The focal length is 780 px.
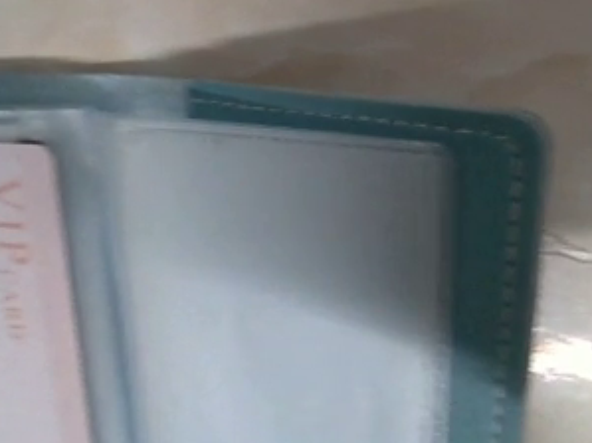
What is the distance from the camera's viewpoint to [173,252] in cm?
14.3

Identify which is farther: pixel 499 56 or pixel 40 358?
pixel 40 358

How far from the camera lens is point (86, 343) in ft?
0.47

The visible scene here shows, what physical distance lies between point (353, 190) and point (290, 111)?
0.056 ft

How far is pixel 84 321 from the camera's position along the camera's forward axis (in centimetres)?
14.3

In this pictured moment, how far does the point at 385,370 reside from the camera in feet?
0.47

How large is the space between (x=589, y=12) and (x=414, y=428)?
0.260ft

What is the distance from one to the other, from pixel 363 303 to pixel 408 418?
0.080ft

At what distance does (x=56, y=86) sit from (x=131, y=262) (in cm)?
3.4

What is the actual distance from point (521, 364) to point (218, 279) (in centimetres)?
5.7

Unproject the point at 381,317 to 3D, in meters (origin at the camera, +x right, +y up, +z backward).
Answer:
(0.015, -0.017, -0.140)

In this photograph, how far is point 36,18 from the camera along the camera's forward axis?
0.14 metres

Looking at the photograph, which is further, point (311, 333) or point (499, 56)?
point (311, 333)

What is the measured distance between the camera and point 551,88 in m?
0.12

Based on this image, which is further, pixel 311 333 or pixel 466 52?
pixel 311 333

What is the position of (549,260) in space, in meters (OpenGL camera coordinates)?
(0.043, -0.006, -0.129)

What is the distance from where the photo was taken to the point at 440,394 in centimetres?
14.2

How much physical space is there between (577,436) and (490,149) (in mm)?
56

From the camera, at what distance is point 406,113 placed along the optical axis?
0.414 feet

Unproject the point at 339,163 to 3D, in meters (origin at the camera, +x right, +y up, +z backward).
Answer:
(0.007, 0.010, -0.131)

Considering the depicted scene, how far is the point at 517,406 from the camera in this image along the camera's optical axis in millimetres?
139
